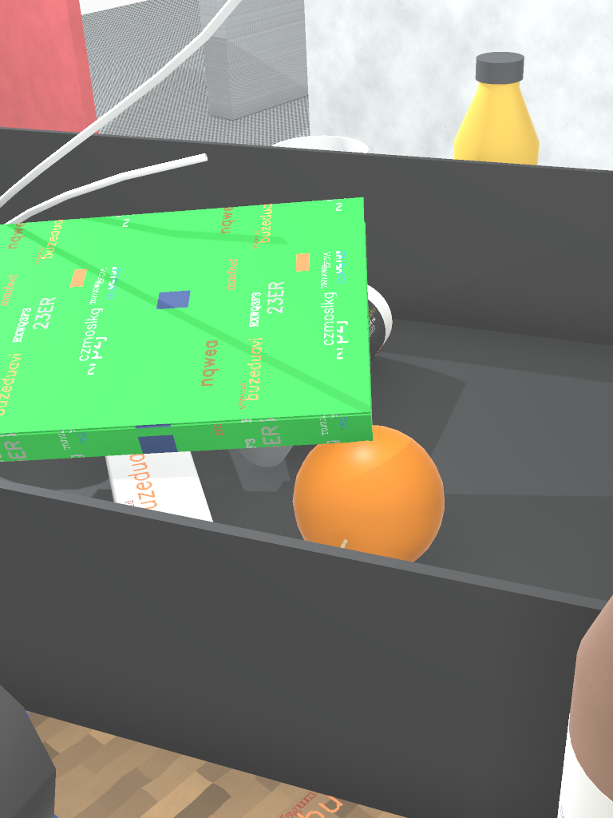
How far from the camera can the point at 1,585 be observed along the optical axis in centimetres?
41.7

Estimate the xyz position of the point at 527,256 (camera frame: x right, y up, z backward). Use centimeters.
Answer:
(14.4, 9.9, -69.2)

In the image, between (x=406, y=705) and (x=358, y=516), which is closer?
(x=406, y=705)

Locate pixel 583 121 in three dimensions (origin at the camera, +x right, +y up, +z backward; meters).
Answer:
(0.276, 0.286, -1.056)

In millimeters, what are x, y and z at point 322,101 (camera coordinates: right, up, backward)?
(20, 372, -1284)

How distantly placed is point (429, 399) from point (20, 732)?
1.346 ft

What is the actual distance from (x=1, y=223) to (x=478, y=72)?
39.1 centimetres

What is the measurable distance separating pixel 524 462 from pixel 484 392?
0.259 feet

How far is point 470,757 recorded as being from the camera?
1.216 feet

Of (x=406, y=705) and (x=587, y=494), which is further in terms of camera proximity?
(x=587, y=494)

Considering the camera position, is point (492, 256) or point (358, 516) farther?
point (492, 256)

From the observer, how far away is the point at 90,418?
0.489 metres

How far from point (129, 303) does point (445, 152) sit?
0.727m

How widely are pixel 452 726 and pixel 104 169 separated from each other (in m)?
0.536

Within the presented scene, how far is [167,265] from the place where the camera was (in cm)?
56.6

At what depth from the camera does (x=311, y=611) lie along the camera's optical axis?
0.362 meters

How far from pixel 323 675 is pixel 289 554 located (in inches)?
2.09

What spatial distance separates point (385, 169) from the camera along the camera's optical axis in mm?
697

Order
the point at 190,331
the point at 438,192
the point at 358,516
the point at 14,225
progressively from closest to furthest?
the point at 358,516 → the point at 190,331 → the point at 14,225 → the point at 438,192

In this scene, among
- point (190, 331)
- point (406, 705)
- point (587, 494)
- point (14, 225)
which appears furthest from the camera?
point (14, 225)

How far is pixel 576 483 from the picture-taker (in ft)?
1.876

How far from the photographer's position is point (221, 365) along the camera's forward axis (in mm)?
505

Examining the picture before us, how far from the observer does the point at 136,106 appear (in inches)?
160.42
